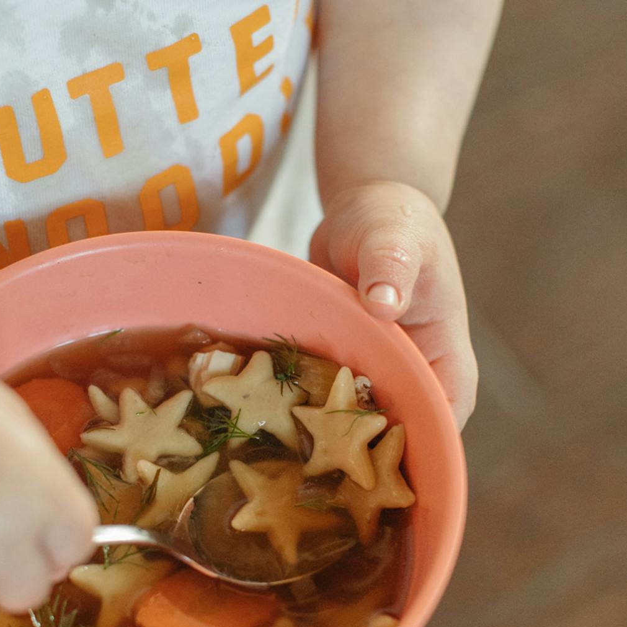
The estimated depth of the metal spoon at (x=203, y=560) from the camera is 37.6 cm.
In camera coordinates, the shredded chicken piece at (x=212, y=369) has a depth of 40.5 cm.
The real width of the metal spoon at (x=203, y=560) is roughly 2.8 cm.
